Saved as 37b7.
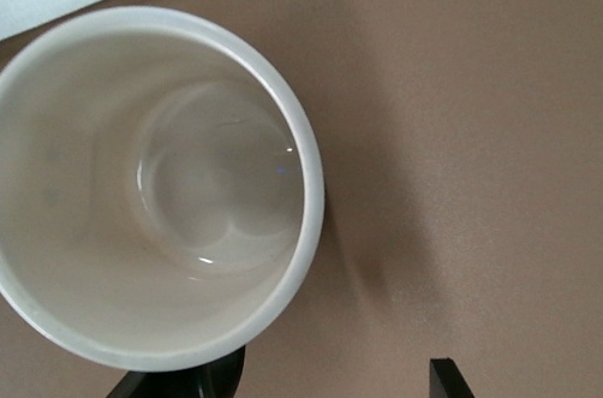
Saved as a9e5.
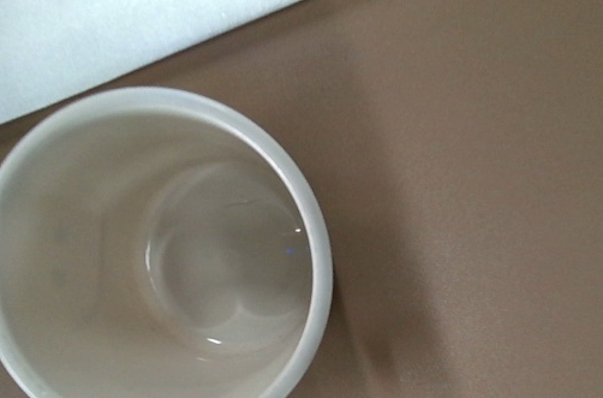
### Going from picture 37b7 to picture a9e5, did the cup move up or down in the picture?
down

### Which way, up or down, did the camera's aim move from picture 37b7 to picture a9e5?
up

